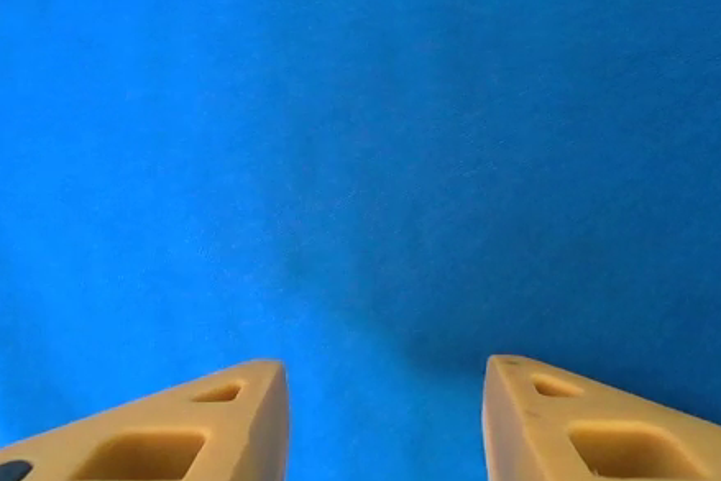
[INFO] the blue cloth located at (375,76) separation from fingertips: 46 millimetres.
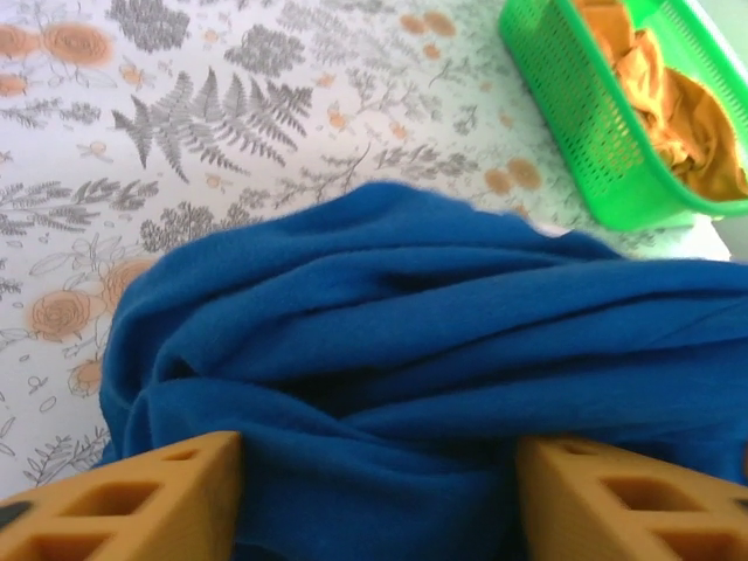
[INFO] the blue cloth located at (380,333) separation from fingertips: 26 millimetres.
